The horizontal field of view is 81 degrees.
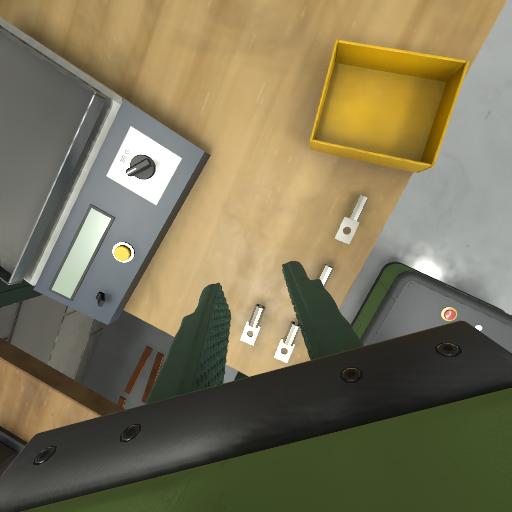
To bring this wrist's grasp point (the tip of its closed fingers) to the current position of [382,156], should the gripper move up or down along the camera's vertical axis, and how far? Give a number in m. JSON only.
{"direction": "up", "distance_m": 0.133}

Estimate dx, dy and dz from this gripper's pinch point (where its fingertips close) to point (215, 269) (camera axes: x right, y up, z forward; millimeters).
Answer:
(-60, 1, 260)

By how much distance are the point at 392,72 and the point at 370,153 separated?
0.380 feet

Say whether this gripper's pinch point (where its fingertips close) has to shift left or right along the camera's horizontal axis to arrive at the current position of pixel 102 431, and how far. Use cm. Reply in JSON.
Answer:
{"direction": "left", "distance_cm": 3.6}

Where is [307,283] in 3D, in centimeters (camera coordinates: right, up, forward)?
(2.4, -1.3, 14.0)

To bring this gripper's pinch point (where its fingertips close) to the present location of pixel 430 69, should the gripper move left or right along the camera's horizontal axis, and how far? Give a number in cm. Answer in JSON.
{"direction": "right", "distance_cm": 19.7}

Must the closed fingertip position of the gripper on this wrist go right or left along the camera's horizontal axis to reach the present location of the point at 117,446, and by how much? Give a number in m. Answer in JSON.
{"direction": "left", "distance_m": 0.030}

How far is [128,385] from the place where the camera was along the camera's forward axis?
4.303ft

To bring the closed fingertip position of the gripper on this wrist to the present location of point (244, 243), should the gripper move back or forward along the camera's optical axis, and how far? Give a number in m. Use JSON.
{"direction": "forward", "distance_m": 0.246}

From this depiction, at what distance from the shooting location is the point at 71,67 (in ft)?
1.25

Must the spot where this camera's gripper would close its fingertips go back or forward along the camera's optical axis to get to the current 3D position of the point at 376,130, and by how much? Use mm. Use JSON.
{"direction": "forward", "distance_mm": 192}

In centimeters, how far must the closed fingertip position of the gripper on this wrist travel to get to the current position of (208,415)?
12.1

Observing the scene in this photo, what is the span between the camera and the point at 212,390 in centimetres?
7.2

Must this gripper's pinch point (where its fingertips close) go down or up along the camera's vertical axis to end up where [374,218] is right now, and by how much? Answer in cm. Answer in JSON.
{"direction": "up", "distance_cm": 7.1}

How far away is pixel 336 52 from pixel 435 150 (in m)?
0.16

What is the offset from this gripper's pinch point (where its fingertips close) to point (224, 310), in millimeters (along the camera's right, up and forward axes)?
(-18, -10, -14)

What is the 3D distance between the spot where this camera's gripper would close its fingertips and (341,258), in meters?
0.25

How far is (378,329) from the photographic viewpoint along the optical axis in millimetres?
1016

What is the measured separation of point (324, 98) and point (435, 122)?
0.13 meters

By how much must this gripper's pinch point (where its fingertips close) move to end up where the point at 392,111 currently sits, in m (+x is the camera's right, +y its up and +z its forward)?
(0.169, 0.200, 0.186)
